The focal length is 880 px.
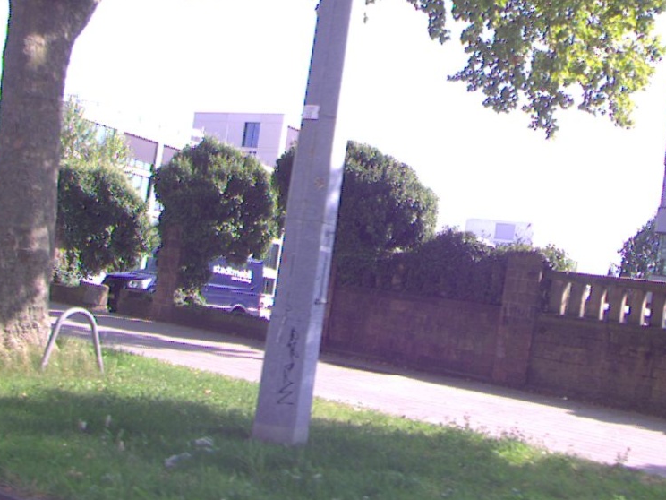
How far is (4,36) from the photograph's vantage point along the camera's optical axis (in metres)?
10.7

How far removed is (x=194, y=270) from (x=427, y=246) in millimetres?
6750

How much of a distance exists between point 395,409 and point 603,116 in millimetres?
8003

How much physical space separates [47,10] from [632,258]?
60.3m

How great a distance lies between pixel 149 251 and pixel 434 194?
34.3 ft

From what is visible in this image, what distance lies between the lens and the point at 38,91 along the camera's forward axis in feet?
35.0

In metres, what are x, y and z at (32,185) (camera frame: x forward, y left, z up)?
(10.48, 3.34, 0.68)

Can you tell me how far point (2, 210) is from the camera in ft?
34.2

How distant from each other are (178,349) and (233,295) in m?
13.8

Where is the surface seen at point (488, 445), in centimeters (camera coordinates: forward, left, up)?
(840, -152, -183)

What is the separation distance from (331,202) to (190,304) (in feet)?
46.6

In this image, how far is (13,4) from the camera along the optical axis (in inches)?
425

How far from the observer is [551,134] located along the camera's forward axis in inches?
686

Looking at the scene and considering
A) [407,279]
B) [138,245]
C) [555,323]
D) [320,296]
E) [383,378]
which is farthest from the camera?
[138,245]

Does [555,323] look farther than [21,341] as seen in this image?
Yes

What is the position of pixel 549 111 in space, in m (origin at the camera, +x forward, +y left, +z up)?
(17.15, -4.27, 2.63)

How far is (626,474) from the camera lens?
813 cm

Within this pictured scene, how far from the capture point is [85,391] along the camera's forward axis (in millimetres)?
8997

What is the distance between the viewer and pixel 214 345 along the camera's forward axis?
17.0m

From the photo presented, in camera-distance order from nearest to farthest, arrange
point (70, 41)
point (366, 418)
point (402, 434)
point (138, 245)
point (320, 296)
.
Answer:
point (320, 296)
point (402, 434)
point (366, 418)
point (70, 41)
point (138, 245)

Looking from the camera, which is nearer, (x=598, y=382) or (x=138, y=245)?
(x=598, y=382)

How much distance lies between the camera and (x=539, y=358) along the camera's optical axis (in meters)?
15.9
